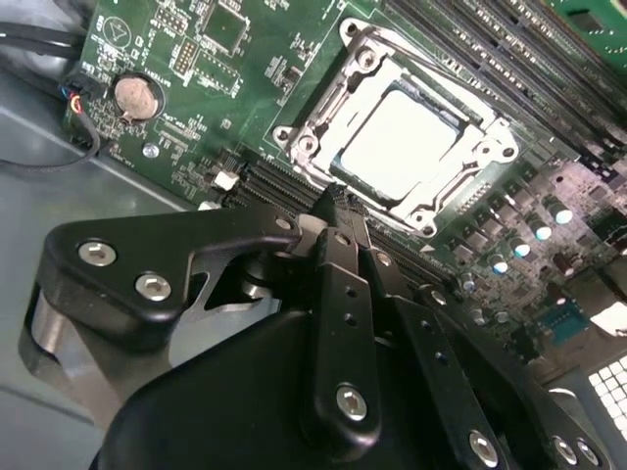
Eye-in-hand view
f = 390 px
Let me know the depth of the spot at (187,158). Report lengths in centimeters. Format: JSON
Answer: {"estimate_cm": 20.1}
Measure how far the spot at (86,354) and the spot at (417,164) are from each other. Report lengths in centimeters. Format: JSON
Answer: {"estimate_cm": 15.8}
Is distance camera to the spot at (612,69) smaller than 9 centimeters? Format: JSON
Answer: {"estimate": false}
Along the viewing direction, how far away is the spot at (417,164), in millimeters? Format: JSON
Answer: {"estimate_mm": 185}
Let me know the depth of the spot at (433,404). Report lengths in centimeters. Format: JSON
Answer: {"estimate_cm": 7.0}
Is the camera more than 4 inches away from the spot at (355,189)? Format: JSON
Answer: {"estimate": true}
